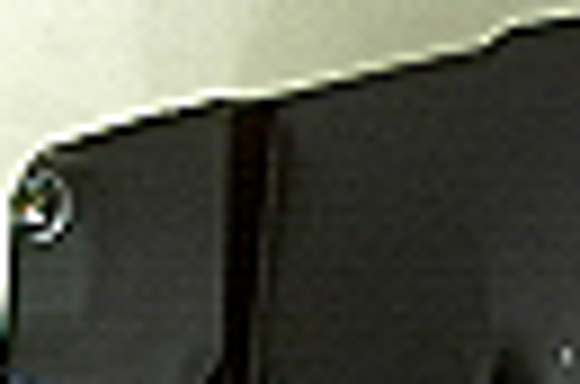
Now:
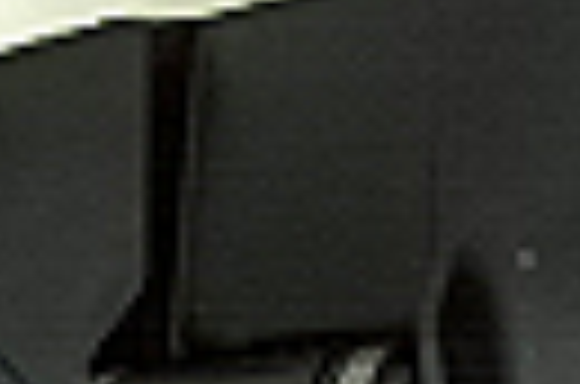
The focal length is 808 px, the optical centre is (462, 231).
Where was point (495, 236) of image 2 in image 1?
[538, 335]
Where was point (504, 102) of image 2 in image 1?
[549, 205]
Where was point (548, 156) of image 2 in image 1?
out of view
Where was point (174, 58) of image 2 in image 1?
[253, 138]
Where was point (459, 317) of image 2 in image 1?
out of view
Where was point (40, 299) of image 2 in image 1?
[134, 364]
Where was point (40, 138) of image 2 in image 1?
[135, 215]
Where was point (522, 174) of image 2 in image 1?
[565, 277]
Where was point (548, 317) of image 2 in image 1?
out of view
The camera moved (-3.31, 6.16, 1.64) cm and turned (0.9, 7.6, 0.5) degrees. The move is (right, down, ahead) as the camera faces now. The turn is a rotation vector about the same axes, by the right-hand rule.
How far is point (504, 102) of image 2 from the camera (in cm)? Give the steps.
In image 1: (549, 205)
Lens distortion: small
Without the rotation = (549, 205) rotated by (-0.9, -7.6, -0.5) degrees = (441, 218)
Shift in y = 218 - 102 = 116 px
Pixels from centre = 218 - 231 = -13 px
Depth = (focal length * move down - pixels from centre * move ahead) / shift = (808 * 6.16 - (-13) * 1.64) / 116 = (4977.28 - (-21.32)) / 116 = 4998.6 / 116 = 43.1 cm
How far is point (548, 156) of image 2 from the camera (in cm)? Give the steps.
In image 1: out of view, so can't triangulate
Estimated depth ≈ 42.1 cm
